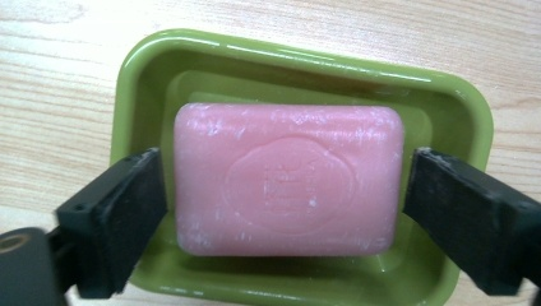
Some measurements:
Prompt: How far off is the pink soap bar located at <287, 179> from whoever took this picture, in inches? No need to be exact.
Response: 3 in

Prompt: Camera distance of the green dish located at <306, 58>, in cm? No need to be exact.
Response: 9 cm

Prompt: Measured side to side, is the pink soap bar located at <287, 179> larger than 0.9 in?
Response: yes

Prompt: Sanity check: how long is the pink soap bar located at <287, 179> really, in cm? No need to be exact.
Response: 6 cm

